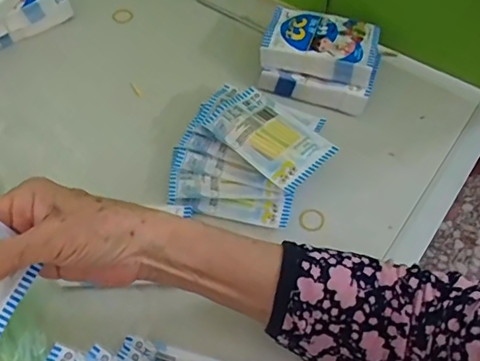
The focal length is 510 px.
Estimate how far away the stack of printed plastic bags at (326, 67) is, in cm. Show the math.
Opposite edges: (261, 43), (376, 75)
Actual span ≈ 11.9 cm
Span in pixels = √((376 - 261)² + (75 - 43)²) = 119 px
Distance from the camera = focal length · actual span / span in pixels = 510 · 11.9 / 119 = 51.0 cm
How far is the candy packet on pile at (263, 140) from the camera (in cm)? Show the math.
Opposite edges: (220, 101), (315, 172)
Actual span ≈ 10.3 cm
Span in pixels = √((315 - 220)² + (172 - 101)²) = 119 px
Distance from the camera = focal length · actual span / span in pixels = 510 · 10.3 / 119 = 44.1 cm
